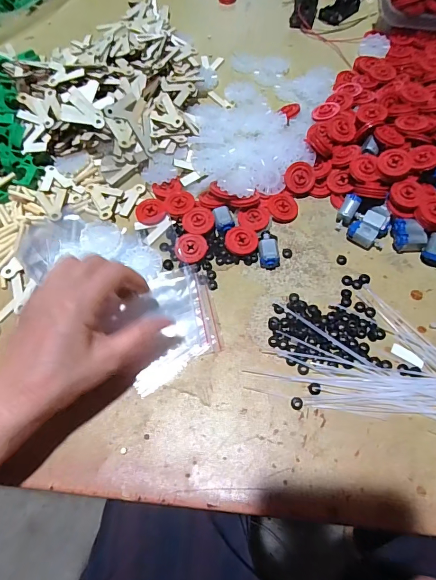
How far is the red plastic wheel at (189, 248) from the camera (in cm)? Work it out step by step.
Edges: (174, 249), (208, 248)
Physical span ≈ 3.4 cm
Apparent span = √((208 - 174)² + (249 - 248)²) = 34 px
Focal length ≈ 360 px
Depth = focal length · physical span / apparent span = 360 · 3.4 / 34 = 36.0 cm
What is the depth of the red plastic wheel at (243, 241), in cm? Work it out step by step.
Edges: (224, 241), (258, 241)
Physical span ≈ 3.4 cm
Apparent span = 258 - 224 = 34 px
Depth = focal length · physical span / apparent span = 360 · 3.4 / 34 = 36.0 cm
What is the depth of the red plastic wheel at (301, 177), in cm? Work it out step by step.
Edges: (300, 161), (300, 197)
Physical span ≈ 3.9 cm
Apparent span = 197 - 161 = 36 px
Depth = focal length · physical span / apparent span = 360 · 3.9 / 36 = 39.0 cm
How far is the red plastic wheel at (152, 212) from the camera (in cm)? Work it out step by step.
Edges: (135, 212), (166, 212)
Physical span ≈ 3.4 cm
Apparent span = 166 - 135 = 31 px
Depth = focal length · physical span / apparent span = 360 · 3.4 / 31 = 39.5 cm
